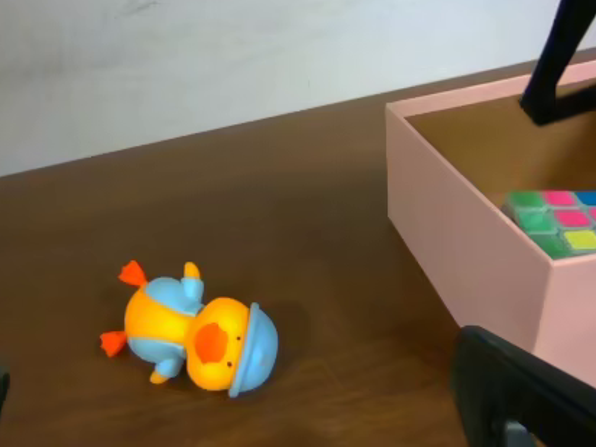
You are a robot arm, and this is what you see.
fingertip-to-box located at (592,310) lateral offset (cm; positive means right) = 15.3
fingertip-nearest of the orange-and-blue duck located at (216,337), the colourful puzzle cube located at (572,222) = orange-and-blue duck
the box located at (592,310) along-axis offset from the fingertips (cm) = 8.4
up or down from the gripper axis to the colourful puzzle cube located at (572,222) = down
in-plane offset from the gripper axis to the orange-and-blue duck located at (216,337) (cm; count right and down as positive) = [-0.9, 12.4]
